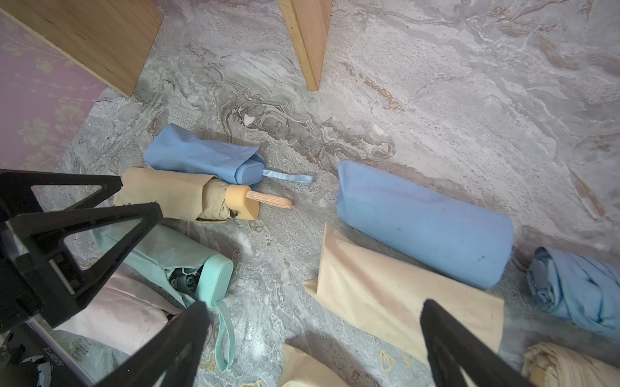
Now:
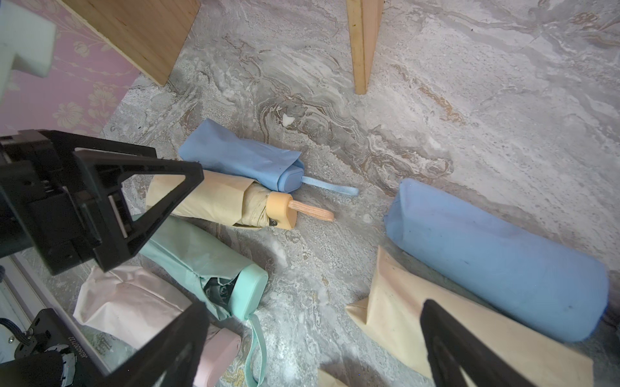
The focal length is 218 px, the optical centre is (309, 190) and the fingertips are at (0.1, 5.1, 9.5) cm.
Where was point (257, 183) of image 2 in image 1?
[217, 178]
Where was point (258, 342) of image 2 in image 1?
[226, 326]
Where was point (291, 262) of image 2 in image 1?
[256, 250]
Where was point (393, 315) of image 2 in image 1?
[339, 282]
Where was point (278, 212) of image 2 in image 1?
[237, 203]
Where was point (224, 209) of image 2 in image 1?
[186, 204]
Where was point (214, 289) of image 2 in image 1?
[180, 280]
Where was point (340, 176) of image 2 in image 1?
[298, 167]
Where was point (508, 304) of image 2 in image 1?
[436, 261]
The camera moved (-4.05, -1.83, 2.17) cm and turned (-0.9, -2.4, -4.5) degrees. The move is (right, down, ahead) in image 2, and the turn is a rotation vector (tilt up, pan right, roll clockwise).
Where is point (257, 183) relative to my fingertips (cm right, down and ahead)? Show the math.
Match in image 1: (217, 178)
Lens distortion: small
With the camera's turn undone = (217, 178) rotated by (0.9, 2.4, 4.5) degrees = (229, 168)
Parallax in x = 229 - 257 = -28 px
Pixels from centre = 229 - 309 = -80 px
Depth = (focal length * move right - pixels from centre * move ahead) / parallax = (218 * (-4.05) - (-80) * 2.17) / (-28) = (-882.9 - (-173.6)) / (-28) = -709.3 / (-28) = 25.3 cm
Right of the camera = (x - centre x) * depth / focal length = (257 - 309) * 25.3 / 218 = -6.0 cm
Down from the camera = (y - centre y) * depth / focal length = (183 - 190) * 25.3 / 218 = -0.8 cm
From the fingertips = (right, down, depth) - fingertips = (-6.0, -0.8, 25.3) - (0.1, 5.1, 9.5) = (-6.1, -5.9, 15.8) cm
Between the fingers? no
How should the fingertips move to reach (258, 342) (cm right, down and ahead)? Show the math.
Match in image 1: (226, 326)
Lens distortion: small
With the camera's turn undone = (226, 326) rotated by (0.9, 2.4, 4.5) degrees = (227, 313)
Parallax in x = 227 - 258 = -31 px
Pixels from centre = 227 - 309 = -82 px
Depth = (focal length * move right - pixels from centre * move ahead) / parallax = (218 * (-4.05) - (-82) * 2.17) / (-31) = (-882.9 - (-177.94)) / (-31) = -704.96 / (-31) = 22.7 cm
Right of the camera ~ -5.4 cm
Down from the camera ~ 14.9 cm
From the fingertips = (right, down, depth) - fingertips = (-5.4, 14.9, 22.7) - (0.1, 5.1, 9.5) = (-5.5, 9.8, 13.2) cm
Between the fingers? no
